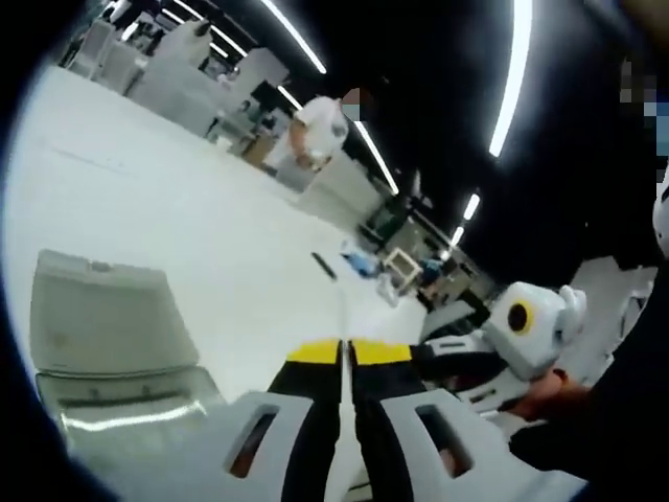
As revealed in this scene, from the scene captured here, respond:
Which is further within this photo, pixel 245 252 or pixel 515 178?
pixel 515 178

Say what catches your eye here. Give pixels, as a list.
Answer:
- pale translucent panel [104, 324]

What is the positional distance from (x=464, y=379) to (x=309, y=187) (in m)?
1.026

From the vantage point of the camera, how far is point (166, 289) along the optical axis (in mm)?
179

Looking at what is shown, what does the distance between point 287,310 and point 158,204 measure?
309 mm

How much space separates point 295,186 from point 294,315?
4.133 feet

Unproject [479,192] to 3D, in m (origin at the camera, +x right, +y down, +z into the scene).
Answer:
(2.598, -0.962, 3.610)

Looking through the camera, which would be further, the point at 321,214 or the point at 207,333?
the point at 321,214

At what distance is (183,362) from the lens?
0.448 ft

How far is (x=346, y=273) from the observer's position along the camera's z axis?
816 millimetres

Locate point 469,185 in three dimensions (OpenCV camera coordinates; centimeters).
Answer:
(244.1, -111.2, 369.9)

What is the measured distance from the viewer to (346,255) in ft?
3.353

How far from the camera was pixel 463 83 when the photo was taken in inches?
74.81

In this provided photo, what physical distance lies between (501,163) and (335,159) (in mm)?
2934

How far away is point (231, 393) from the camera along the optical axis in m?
0.168

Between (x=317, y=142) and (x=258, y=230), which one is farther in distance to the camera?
(x=317, y=142)

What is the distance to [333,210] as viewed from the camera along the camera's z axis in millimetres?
1350

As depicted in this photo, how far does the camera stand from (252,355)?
0.235 metres
